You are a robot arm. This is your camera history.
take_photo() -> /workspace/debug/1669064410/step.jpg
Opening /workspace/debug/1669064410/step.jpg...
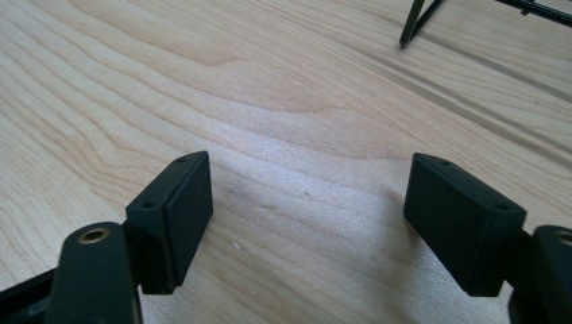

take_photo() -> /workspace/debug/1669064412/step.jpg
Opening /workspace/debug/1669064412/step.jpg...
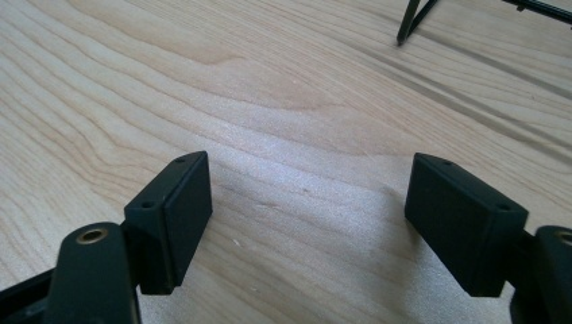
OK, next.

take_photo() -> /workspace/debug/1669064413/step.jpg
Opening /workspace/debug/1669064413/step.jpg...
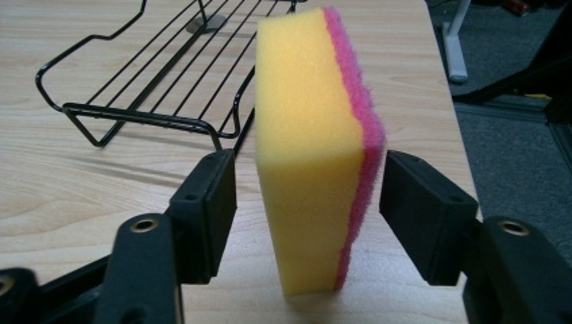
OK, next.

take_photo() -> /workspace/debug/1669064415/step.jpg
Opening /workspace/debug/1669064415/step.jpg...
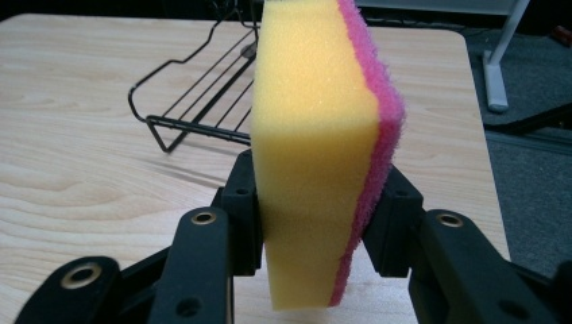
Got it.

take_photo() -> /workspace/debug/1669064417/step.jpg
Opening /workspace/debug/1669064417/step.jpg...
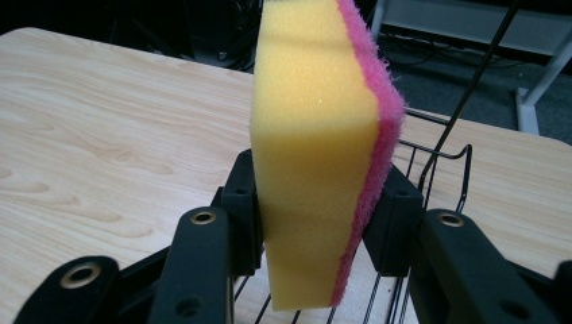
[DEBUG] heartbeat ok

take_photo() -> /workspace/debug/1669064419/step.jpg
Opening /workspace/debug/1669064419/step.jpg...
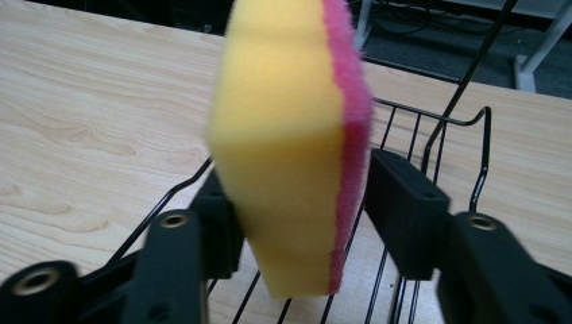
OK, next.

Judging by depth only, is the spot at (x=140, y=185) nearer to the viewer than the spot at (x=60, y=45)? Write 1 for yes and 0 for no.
1
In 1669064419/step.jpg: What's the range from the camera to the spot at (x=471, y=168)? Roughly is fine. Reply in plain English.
From where the picture was taken, the spot at (x=471, y=168) is about 22 cm away.
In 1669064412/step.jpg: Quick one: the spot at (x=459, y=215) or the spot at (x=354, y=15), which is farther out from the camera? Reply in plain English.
Comparing the spot at (x=459, y=215) and the spot at (x=354, y=15), the more distant object is the spot at (x=354, y=15).
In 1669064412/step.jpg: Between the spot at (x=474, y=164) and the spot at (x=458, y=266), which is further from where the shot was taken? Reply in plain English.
Of the spot at (x=458, y=266) and the spot at (x=474, y=164), the more remote from the camera is the spot at (x=474, y=164).
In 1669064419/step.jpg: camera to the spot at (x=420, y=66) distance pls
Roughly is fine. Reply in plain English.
The spot at (x=420, y=66) has a depth from the camera of 135 cm.
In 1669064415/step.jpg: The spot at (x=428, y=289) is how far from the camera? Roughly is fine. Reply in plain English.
The camera depth at the spot at (x=428, y=289) is 7 cm.
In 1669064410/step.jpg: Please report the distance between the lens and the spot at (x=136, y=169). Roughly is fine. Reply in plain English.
The distance from the camera to the spot at (x=136, y=169) comes out to 11 cm.
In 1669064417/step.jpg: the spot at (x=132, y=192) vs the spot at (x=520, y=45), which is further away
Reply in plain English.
Measured from the camera, the farther of the spot at (x=132, y=192) and the spot at (x=520, y=45) is the spot at (x=520, y=45).
